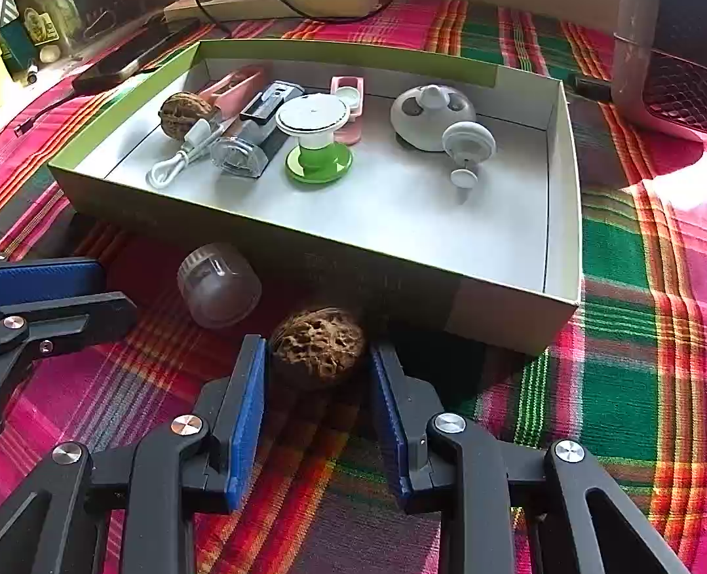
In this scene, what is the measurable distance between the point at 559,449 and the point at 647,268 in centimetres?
13.2

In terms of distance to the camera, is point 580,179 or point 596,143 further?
point 596,143

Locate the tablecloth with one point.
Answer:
[677,331]

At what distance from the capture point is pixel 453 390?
0.129m

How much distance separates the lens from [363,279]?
0.426ft

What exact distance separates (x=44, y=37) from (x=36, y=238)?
0.471 m

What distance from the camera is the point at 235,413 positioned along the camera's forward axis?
0.275 ft

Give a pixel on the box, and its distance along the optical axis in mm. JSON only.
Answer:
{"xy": [513, 325], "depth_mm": 123}

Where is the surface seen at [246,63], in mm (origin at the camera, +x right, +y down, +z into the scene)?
(-70, -150, 234)

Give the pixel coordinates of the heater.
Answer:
(683,38)

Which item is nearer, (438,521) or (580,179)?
(438,521)

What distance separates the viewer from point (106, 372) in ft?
0.437

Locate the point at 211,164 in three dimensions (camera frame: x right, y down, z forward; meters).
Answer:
(-0.075, -0.065, 0.198)

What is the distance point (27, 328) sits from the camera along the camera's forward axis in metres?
0.090

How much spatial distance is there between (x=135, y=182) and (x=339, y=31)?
0.757 ft

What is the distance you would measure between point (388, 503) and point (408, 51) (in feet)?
0.705

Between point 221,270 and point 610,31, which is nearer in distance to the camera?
point 221,270

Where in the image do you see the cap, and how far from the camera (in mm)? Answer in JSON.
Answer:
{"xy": [219, 284], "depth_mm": 127}

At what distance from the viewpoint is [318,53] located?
21.5cm

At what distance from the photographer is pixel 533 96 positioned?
191mm

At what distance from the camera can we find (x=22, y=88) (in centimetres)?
34.1

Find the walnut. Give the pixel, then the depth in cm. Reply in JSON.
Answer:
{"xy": [318, 348], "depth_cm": 11.1}
